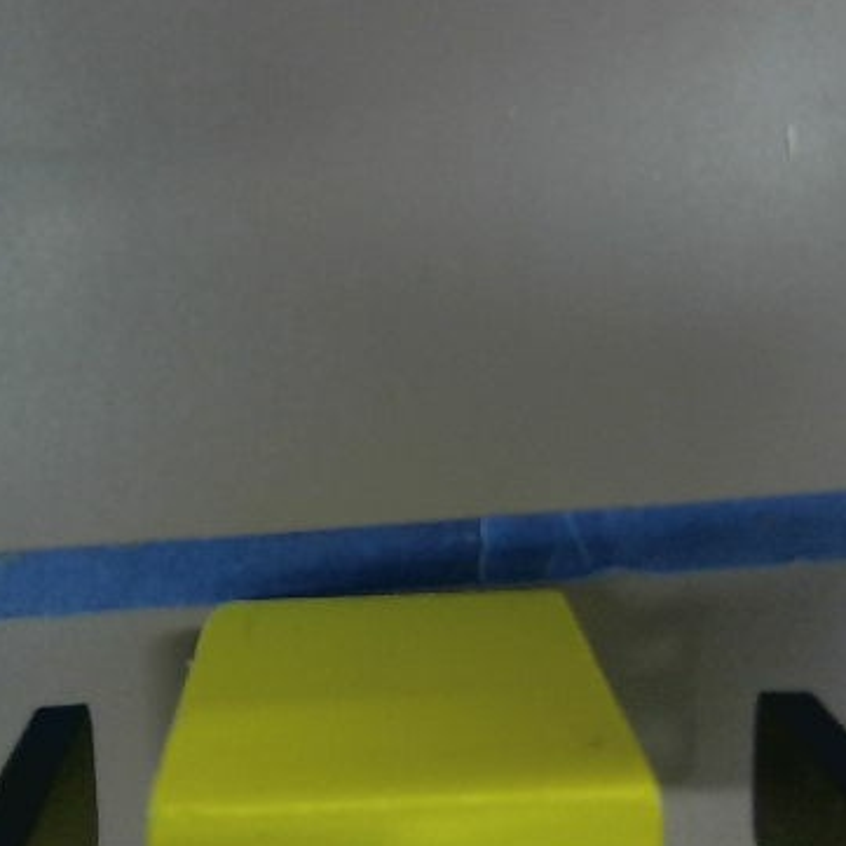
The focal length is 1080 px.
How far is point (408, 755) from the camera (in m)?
0.113
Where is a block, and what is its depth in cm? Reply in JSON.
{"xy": [369, 741], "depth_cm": 11.6}
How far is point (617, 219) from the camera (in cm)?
14.8
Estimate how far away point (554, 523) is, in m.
0.154
